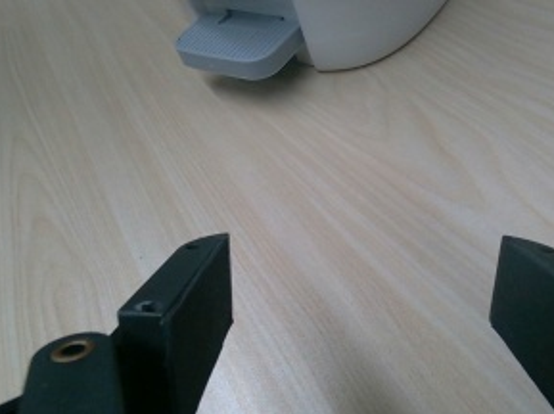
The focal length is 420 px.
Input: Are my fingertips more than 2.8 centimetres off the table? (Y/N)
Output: Y.
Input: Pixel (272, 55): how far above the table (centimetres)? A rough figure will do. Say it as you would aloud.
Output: Three centimetres.
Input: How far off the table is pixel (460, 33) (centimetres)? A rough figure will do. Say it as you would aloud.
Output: Zero centimetres.
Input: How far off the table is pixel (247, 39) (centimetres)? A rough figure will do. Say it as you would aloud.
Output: Three centimetres.
